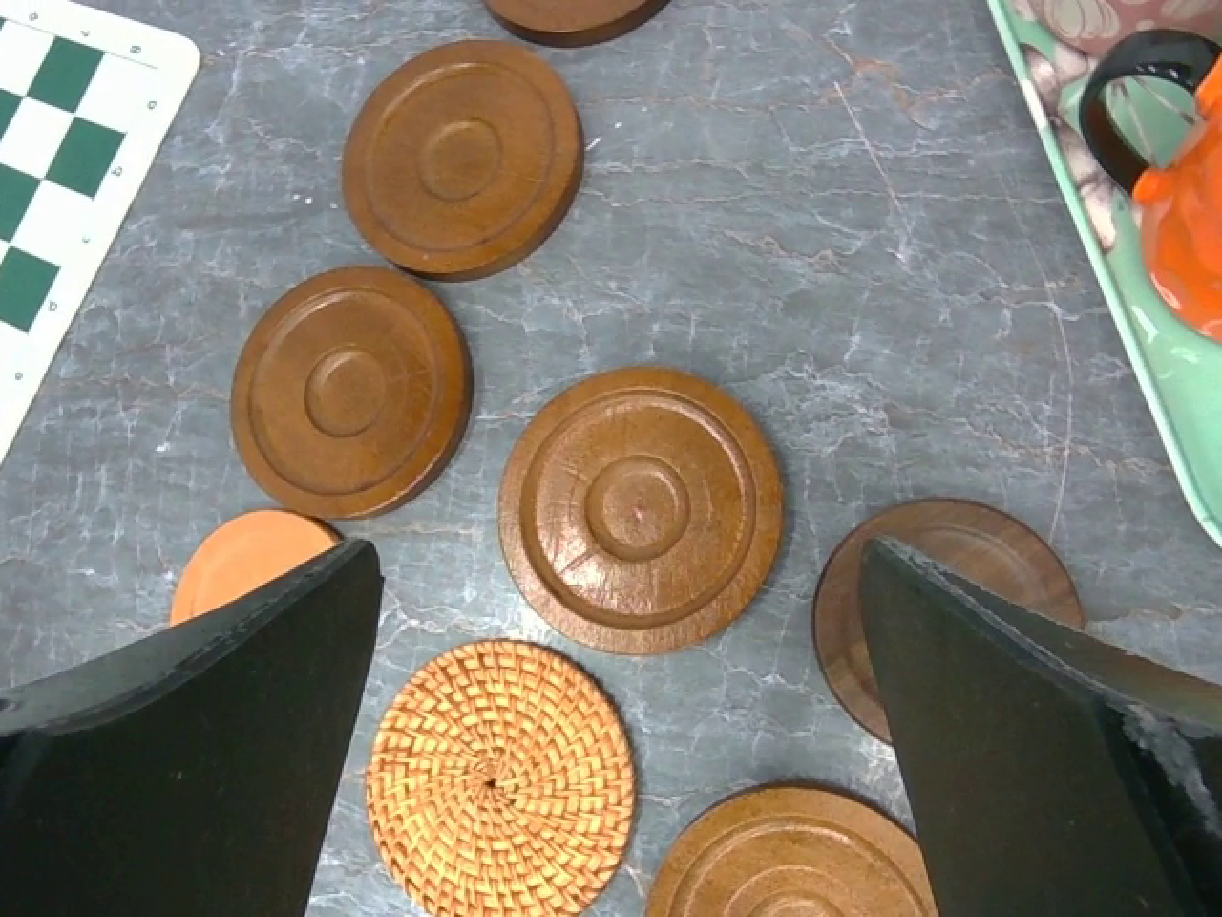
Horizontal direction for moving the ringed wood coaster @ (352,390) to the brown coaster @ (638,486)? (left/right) Right
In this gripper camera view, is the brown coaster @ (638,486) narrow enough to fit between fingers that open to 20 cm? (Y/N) Y
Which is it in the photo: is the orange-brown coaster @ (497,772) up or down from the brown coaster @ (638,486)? Down
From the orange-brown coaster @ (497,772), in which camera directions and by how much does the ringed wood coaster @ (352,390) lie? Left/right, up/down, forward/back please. 6.8 cm to the left, 14.8 cm up, 4.0 cm forward
